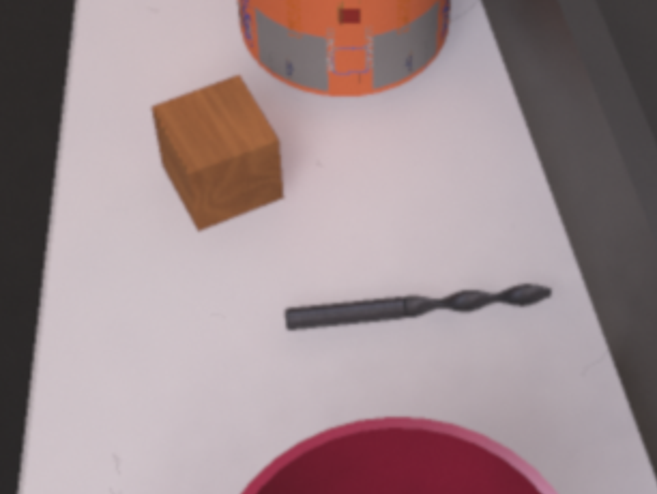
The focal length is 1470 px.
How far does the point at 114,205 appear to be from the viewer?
1.708 feet

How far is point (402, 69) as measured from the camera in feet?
1.76

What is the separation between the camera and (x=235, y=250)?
0.51m

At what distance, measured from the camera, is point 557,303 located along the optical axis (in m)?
0.49

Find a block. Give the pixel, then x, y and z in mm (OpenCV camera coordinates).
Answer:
[220,151], at (-36, -31, 492)

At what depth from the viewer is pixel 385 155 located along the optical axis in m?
0.53

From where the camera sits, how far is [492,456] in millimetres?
344

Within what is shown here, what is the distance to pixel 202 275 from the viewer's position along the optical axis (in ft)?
1.65
